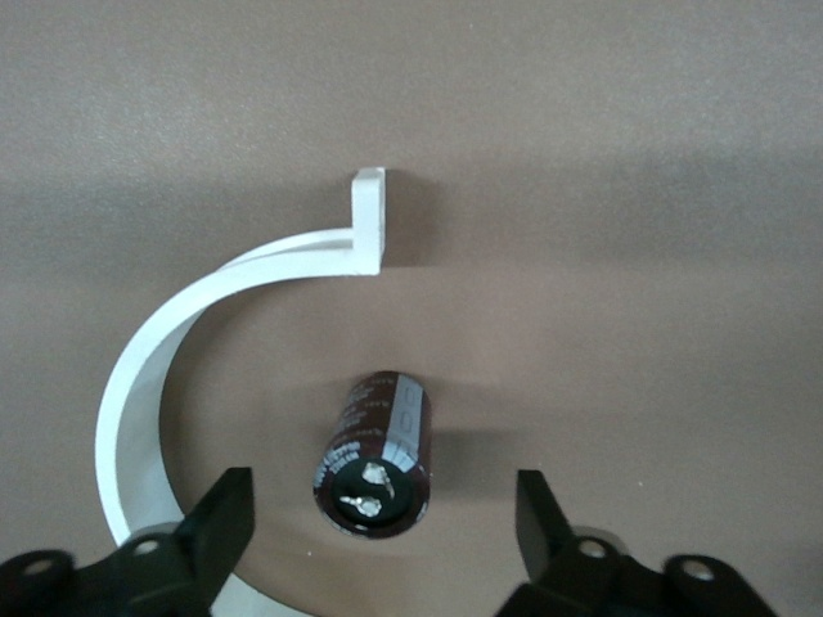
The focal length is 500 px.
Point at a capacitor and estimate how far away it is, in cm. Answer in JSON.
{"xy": [374, 451], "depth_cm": 12.3}
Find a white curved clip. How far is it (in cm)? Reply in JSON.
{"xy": [138, 405], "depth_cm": 15.3}
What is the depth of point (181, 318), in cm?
13.5
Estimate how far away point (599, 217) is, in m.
0.146
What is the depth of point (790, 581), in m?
0.179
